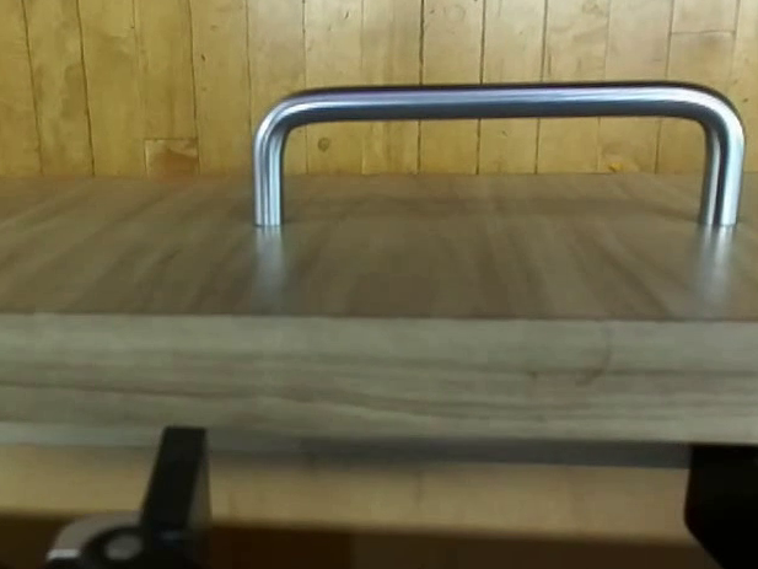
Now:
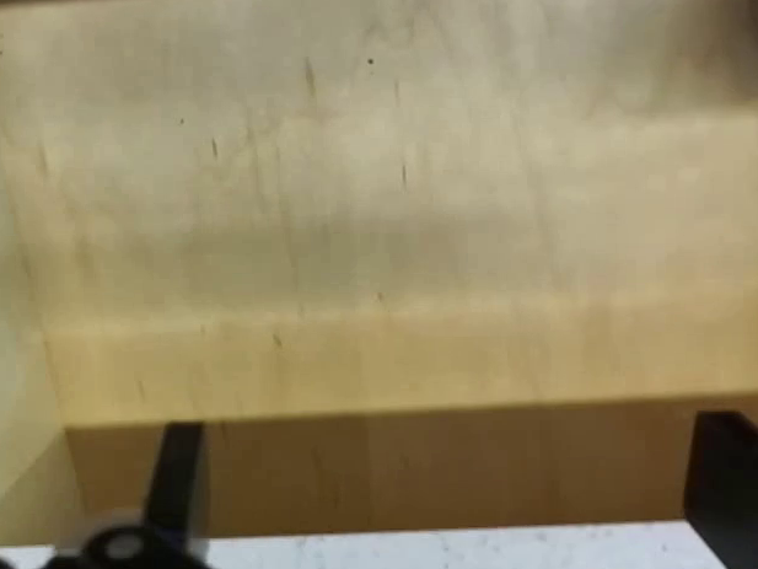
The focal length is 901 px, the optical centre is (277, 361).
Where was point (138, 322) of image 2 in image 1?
hidden
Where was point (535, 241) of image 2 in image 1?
hidden
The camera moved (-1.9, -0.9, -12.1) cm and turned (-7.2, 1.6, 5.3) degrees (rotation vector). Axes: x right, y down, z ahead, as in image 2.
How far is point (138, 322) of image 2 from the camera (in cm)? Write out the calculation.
In image 1: hidden, so can't triangulate
Depth by eye ≈ 38.3 cm
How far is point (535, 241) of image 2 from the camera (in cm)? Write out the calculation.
In image 1: hidden, so can't triangulate
Depth by eye ≈ 35.7 cm
